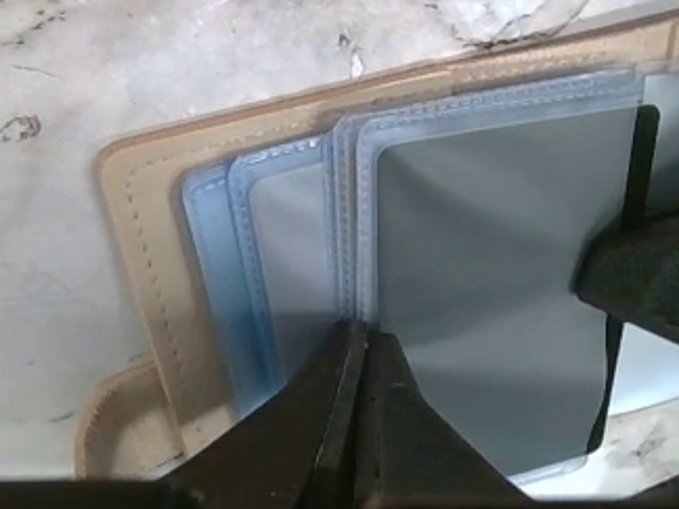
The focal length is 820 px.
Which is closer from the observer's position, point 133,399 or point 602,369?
point 133,399

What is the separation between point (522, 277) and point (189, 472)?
9.3cm

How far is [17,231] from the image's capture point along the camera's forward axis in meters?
0.12

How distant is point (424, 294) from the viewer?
15.4 cm

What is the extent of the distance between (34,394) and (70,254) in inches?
1.09

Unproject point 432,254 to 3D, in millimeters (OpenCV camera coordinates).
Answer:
(17, 0, 150)

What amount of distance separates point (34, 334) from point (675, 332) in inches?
4.55

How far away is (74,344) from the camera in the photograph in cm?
13.9

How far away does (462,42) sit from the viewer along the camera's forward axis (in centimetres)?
13.7

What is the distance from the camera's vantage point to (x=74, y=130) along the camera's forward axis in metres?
0.12

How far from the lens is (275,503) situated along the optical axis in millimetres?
73

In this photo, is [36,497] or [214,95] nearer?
[36,497]

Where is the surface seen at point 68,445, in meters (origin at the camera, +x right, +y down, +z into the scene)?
(-0.048, 0.034, 0.149)

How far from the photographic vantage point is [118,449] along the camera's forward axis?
0.15 metres

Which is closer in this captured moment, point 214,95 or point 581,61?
point 214,95

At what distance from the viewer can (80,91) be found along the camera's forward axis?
0.12 meters

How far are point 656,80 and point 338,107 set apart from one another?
0.209 ft

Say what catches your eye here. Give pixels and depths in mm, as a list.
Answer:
- grey card (493, 262): 155 mm
